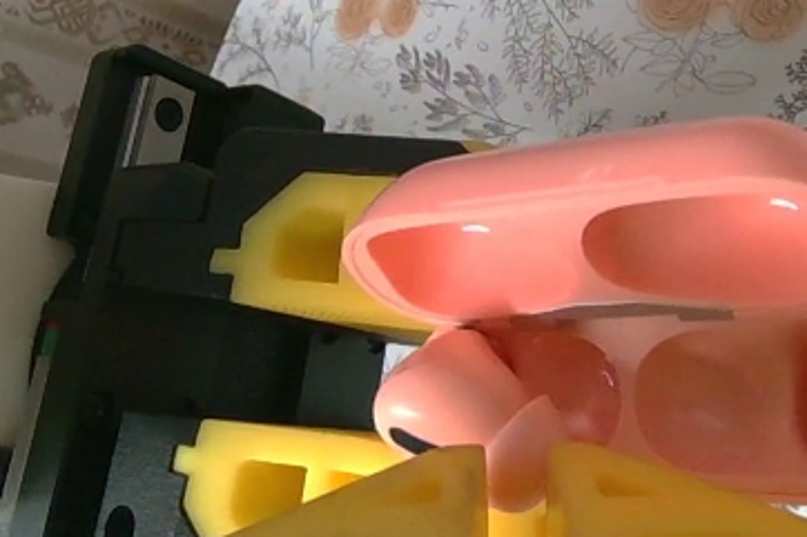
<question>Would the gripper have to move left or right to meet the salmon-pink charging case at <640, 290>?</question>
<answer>right</answer>
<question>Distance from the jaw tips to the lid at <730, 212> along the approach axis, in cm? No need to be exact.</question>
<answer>~1 cm</answer>
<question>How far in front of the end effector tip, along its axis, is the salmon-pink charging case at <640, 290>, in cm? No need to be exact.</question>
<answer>~1 cm</answer>
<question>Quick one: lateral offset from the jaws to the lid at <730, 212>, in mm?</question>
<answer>right by 22 mm</answer>
